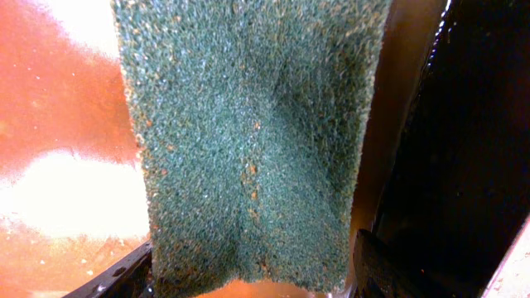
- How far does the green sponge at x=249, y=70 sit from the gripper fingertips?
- 6.1 centimeters
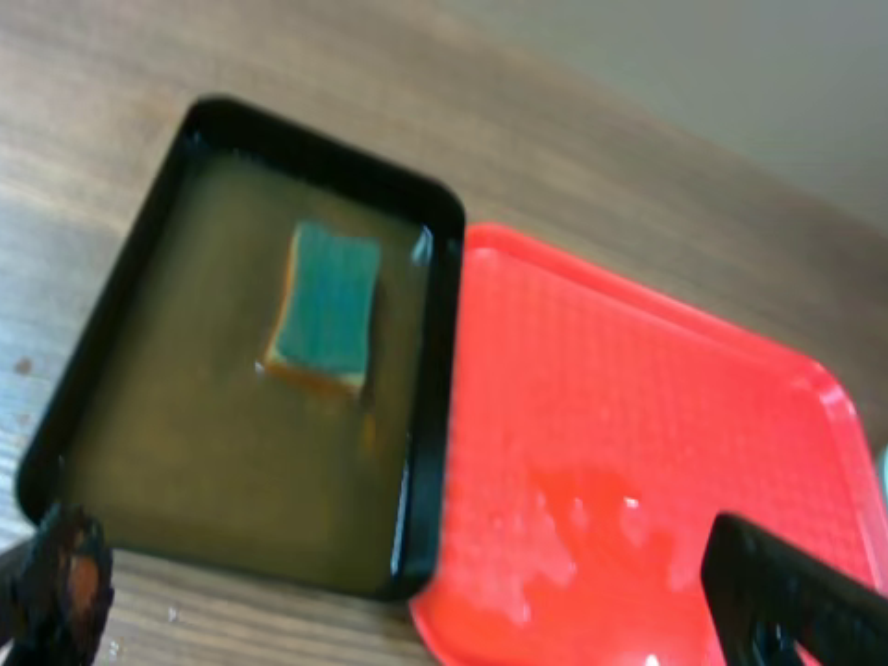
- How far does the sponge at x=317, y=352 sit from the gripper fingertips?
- 23.6 centimeters
